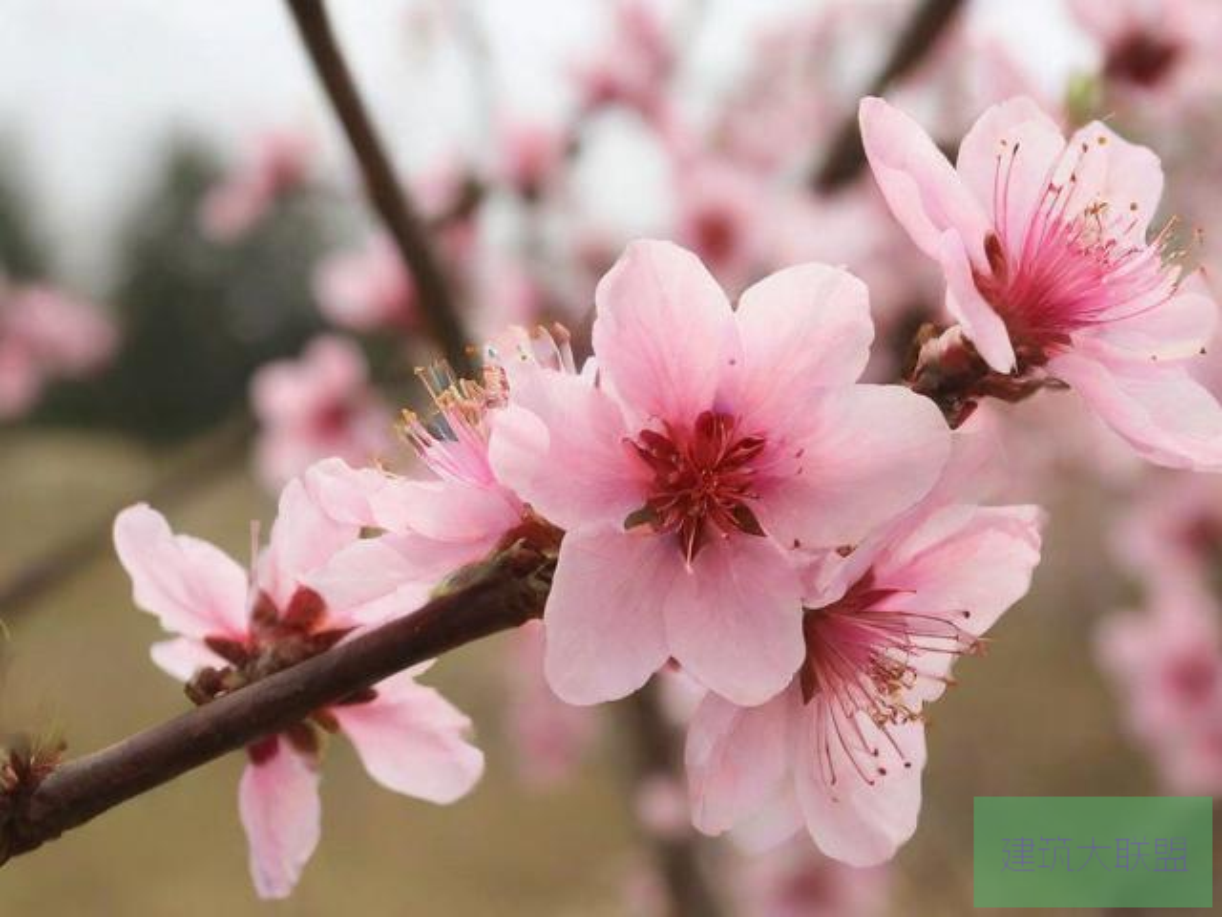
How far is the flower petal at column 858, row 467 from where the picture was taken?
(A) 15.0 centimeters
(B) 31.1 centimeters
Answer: (A) 15.0 centimeters
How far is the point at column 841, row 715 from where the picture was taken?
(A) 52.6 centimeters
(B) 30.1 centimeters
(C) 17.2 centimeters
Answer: (C) 17.2 centimeters
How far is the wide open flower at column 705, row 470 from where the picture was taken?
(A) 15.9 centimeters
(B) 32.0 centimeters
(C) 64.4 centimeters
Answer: (A) 15.9 centimeters
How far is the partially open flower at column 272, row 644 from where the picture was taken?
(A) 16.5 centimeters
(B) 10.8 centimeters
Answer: (A) 16.5 centimeters
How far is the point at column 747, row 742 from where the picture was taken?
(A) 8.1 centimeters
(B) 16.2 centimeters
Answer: (B) 16.2 centimeters
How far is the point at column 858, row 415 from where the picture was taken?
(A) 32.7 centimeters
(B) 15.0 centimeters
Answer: (B) 15.0 centimeters
